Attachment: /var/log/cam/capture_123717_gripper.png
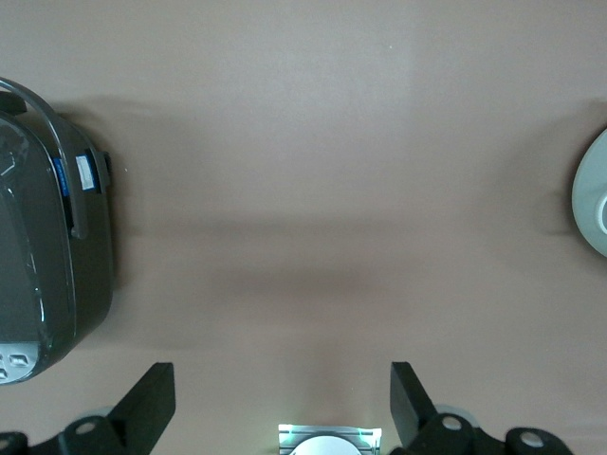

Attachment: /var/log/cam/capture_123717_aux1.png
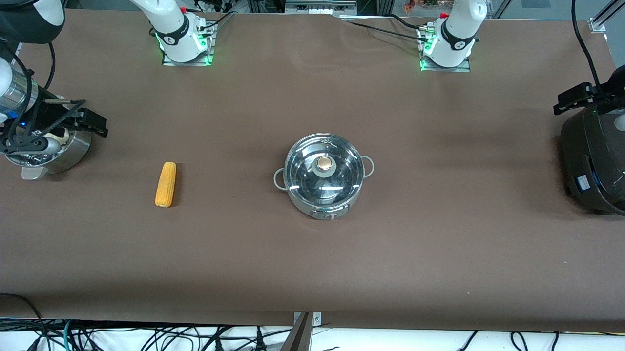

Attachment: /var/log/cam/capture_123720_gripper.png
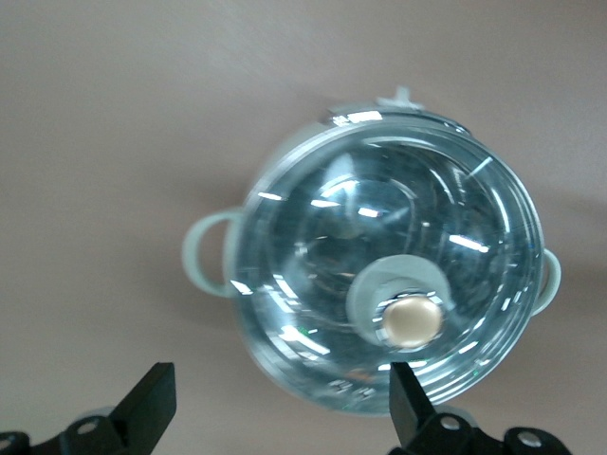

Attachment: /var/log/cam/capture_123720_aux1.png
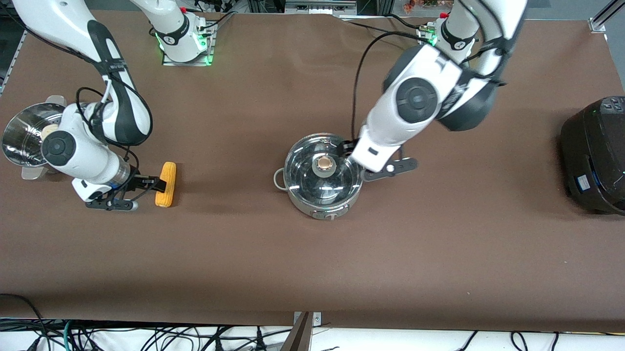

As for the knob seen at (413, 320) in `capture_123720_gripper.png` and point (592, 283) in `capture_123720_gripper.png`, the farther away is point (592, 283) in `capture_123720_gripper.png`.
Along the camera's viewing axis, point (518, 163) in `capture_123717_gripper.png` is 56.4 centimetres out.
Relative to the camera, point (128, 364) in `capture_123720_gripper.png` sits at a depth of 44.6 centimetres.
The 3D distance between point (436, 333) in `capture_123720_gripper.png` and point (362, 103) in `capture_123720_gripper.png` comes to 24.2 centimetres.
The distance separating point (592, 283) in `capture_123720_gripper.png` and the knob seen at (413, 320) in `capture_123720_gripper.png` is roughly 36.1 centimetres.
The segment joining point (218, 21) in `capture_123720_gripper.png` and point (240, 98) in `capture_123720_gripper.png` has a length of 7.1 centimetres.
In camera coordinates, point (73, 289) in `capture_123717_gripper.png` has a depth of 46.3 centimetres.
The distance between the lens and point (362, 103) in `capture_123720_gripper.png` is 37.4 centimetres.
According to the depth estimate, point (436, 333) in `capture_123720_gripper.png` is 23.3 centimetres from the camera.
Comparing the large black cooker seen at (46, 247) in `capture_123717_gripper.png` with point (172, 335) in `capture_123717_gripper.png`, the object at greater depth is point (172, 335) in `capture_123717_gripper.png`.
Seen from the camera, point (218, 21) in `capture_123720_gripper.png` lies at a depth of 34.5 centimetres.
